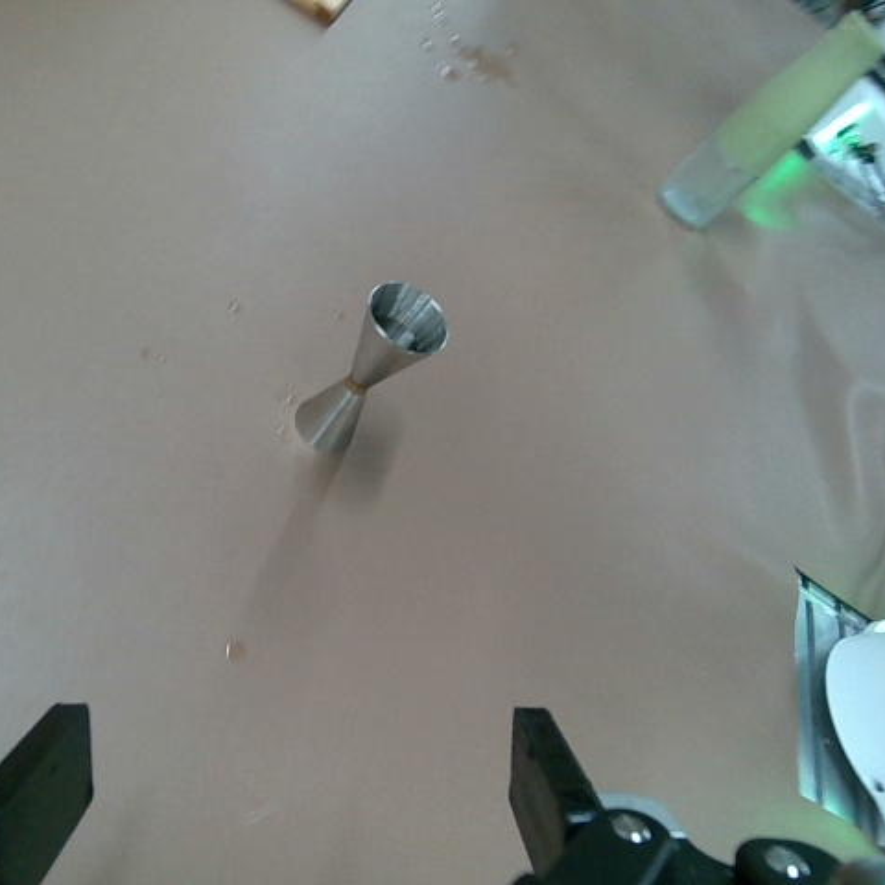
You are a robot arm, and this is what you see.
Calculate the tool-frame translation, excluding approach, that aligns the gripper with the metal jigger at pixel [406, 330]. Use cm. It's 4.0 cm right and 10.7 cm up in the gripper's frame.
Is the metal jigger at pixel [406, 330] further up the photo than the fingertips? Yes.
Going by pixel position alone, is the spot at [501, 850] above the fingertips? No.
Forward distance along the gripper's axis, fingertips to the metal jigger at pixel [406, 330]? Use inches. 9.1 in more.
